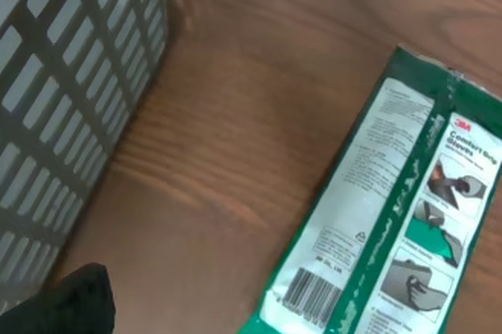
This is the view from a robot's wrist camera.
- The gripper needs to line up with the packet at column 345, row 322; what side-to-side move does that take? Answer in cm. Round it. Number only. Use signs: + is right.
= 2
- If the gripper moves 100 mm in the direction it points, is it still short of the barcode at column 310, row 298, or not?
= Yes.
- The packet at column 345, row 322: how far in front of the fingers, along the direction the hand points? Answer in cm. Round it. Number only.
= 19
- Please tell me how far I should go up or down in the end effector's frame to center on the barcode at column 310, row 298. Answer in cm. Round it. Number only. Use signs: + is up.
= -21
